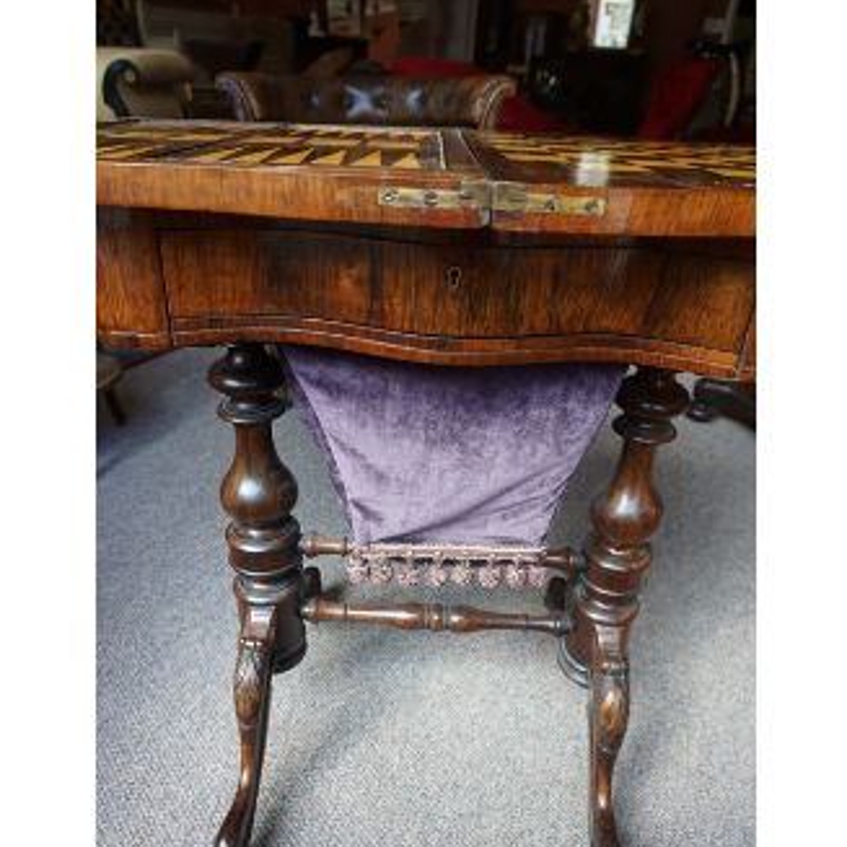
Operator: How far from the camera would you say the table drawer front is? (Unit: centimeters)
Robot: 64.4 centimeters.
Operator: How far from the camera would you say the spot at 234,379 is? (Unit: centimeters)
Robot: 85.1 centimeters.
Operator: How far from the camera would you say the baluster turned support at pixel 617,602 is? (Unit: centimeters)
Robot: 100.1 centimeters.
